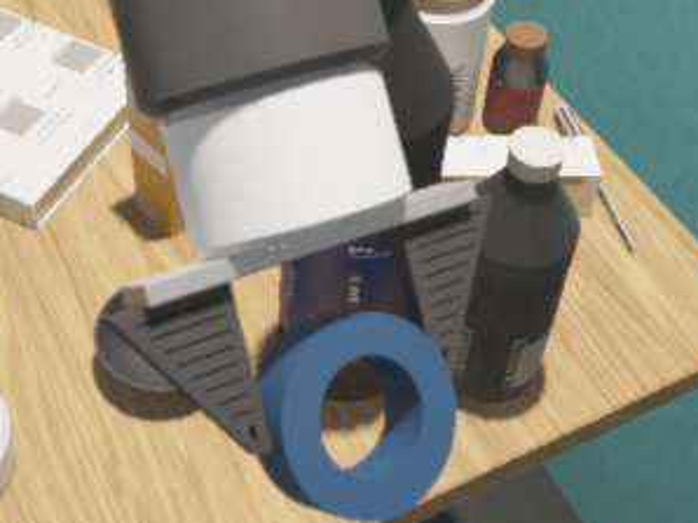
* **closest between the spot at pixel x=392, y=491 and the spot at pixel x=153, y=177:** the spot at pixel x=392, y=491
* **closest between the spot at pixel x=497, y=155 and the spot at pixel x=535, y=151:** the spot at pixel x=535, y=151
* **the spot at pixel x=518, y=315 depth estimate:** 27.7 inches
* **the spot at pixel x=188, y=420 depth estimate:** 29.6 inches
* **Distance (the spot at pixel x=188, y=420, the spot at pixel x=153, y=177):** 6.6 inches
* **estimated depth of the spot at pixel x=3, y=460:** 27.5 inches
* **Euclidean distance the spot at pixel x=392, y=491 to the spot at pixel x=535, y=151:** 13.7 inches
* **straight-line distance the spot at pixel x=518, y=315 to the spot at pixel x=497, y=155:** 7.2 inches
